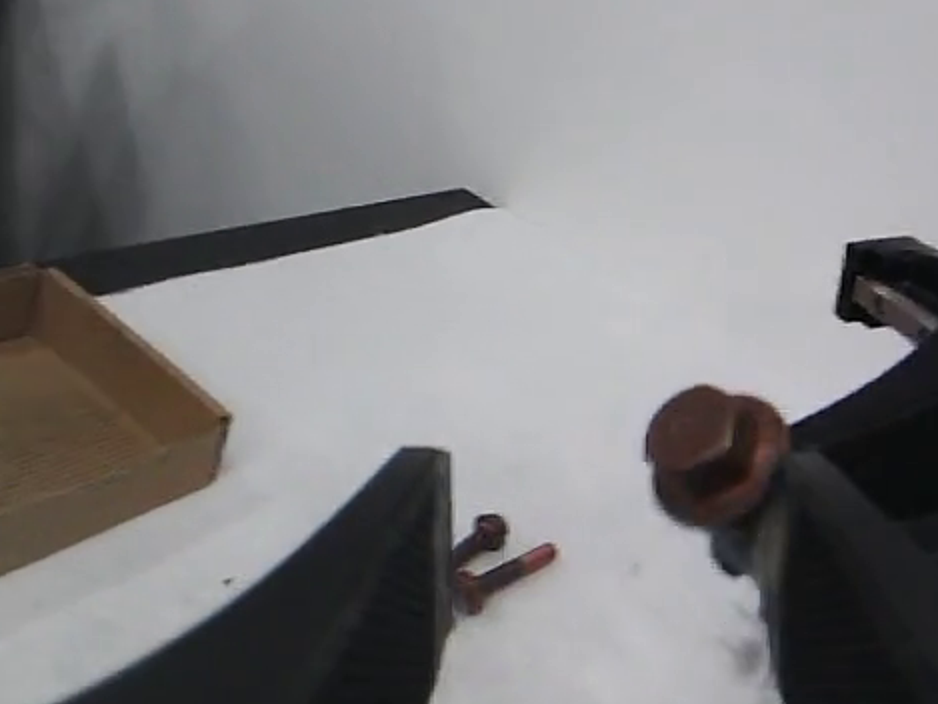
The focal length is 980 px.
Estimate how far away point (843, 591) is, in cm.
9.3
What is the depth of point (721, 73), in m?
0.762
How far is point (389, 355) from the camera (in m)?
0.645
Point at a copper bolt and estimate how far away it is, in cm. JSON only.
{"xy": [715, 443], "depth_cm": 12.5}
